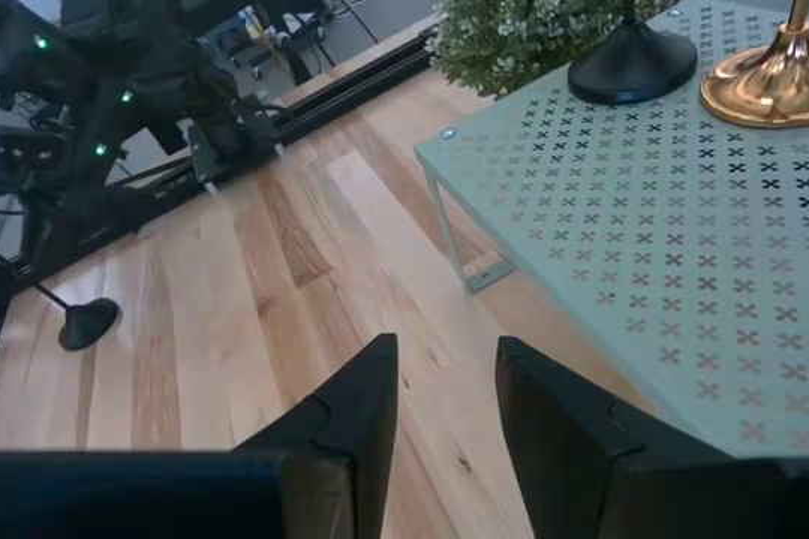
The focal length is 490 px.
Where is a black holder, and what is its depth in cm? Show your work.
Pixel: (638, 65)
Endpoints: (592, 101), (675, 34)
Size in pixels = sqrt((675 - 592)^2 + (101 - 34)^2) = 107 px
Actual size ≈ 6.1 cm
Distance = focal length * actual size / size in pixels = 490 * 6.1 / 107 = 27.9 cm
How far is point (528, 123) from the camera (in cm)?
28.1
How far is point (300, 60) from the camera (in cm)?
144.7
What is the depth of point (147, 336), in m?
0.485
